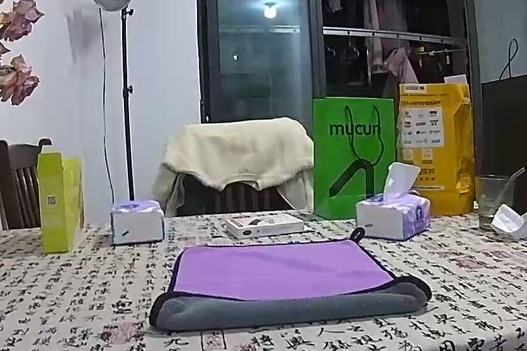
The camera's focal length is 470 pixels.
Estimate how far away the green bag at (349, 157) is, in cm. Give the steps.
Real size ~ 18.1 cm
Edge pixels: (314, 157), (395, 157)
Size in pixels = 395 - 314 = 81 px
Depth = focal length * real size / size in pixels = 470 * 18.1 / 81 = 105.0 cm
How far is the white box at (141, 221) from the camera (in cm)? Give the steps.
Real size ~ 9.8 cm
Edge pixels: (111, 223), (164, 220)
Size in pixels = sqrt((164 - 111)**2 + (223 - 220)**2) = 53 px
Depth = focal length * real size / size in pixels = 470 * 9.8 / 53 = 86.9 cm
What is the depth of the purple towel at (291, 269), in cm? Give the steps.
Real size ~ 27.9 cm
Edge pixels: (174, 275), (381, 266)
Size in pixels = sqrt((381 - 174)**2 + (275 - 266)**2) = 207 px
Depth = focal length * real size / size in pixels = 470 * 27.9 / 207 = 63.3 cm
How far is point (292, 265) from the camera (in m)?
0.647
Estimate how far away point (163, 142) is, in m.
2.232
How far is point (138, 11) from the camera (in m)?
2.107
